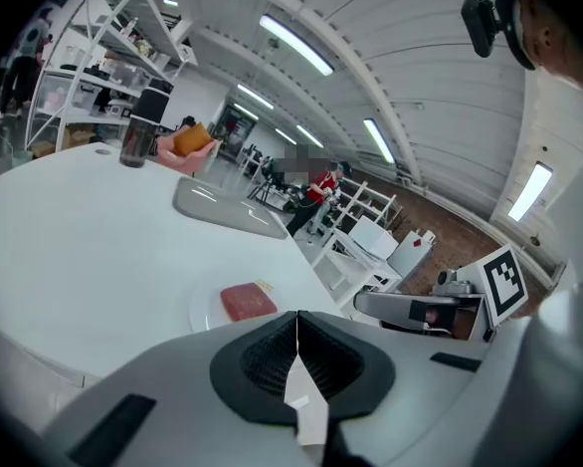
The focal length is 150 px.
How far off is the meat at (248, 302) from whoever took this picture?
18.8 cm.
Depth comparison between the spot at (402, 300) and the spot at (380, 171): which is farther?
The spot at (380, 171).
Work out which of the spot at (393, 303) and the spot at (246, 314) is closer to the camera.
The spot at (393, 303).
